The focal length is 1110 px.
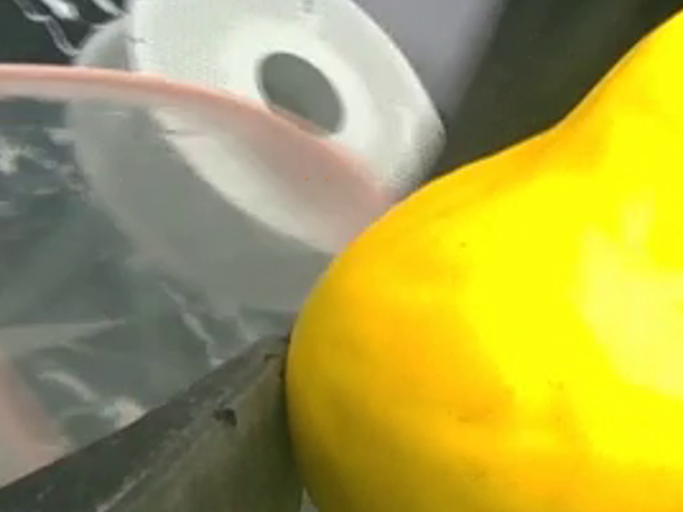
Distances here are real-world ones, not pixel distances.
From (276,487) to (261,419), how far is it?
1.0cm

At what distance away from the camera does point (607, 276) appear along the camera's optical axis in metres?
0.119

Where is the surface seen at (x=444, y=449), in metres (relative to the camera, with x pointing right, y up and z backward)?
(0.011, -0.021, -0.118)

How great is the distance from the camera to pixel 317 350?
0.131 meters

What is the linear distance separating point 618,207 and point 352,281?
0.032 m

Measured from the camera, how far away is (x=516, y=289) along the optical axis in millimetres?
119

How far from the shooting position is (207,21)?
590mm

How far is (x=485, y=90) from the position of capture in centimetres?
20.5

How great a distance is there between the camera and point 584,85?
7.65 inches

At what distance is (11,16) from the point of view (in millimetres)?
609

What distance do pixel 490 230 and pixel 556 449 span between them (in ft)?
0.085

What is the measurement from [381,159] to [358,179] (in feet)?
1.388

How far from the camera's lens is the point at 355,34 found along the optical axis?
2.203 feet

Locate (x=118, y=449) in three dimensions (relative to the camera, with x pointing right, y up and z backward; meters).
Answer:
(-0.020, -0.018, -0.108)

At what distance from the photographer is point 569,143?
0.424 ft

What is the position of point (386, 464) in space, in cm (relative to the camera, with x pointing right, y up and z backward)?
(0.5, -2.3, -12.3)
